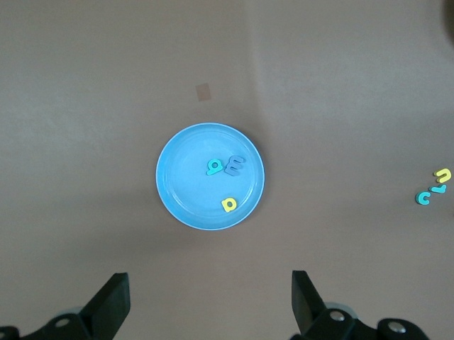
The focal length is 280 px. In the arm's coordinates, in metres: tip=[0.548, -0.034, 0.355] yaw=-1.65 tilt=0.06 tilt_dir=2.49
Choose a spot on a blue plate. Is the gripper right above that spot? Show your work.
Blue plate: at (193, 194)
Going straight down, the gripper lands at: (229, 180)
Error right in the image ≈ -0.070 m
Error up in the image ≈ -0.027 m
Image right, in the arm's axes = (cos(yaw), sin(yaw)) = (cos(-1.65), sin(-1.65)) = (-0.079, -0.997)
Image up, in the arm's axes = (-sin(yaw), cos(yaw)) = (0.997, -0.079)
Move = error right · image right + error up · image up = -0.070 · (-0.079, -0.997) + (-0.027) · (0.997, -0.079) = (-0.021, 0.072) m
Target = tip + move = (0.548, -0.034) + (-0.021, 0.072) = (0.527, 0.038) m
Length of the move = √((-0.021)² + 0.072²) = 0.075 m
Lined up (within 0.02 m)? 0.075 ≥ 0.02, so no
